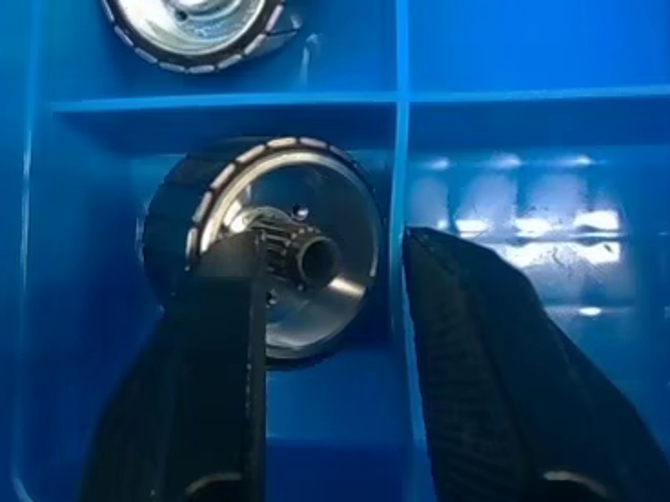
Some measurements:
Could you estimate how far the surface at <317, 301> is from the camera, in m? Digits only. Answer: 0.110
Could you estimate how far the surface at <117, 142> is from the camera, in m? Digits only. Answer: 0.121
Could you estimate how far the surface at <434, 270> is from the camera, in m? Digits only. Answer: 0.091
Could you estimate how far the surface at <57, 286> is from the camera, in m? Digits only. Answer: 0.108
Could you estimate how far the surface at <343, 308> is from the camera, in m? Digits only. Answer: 0.112
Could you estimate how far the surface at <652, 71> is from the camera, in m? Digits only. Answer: 0.136
